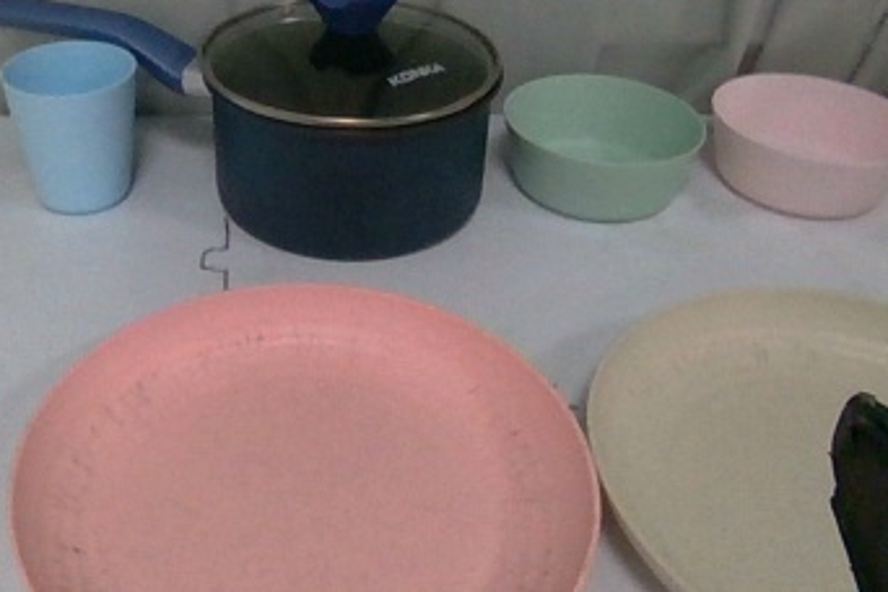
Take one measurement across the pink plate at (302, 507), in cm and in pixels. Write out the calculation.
Real span ≈ 21.9 cm
Edge pixels: (9, 514), (598, 514)
Span in pixels = 598 - 9 = 589 px
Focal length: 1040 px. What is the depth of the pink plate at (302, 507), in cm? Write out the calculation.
Distance from the camera = focal length × real span / span in pixels = 1040 × 21.9 / 589 = 38.7 cm
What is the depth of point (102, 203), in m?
0.61
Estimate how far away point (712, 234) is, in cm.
59.6
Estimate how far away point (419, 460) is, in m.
0.44
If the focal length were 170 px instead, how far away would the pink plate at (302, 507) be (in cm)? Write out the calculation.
Distance from the camera = focal length × real span / span in pixels = 170 × 21.9 / 589 = 6.3 cm
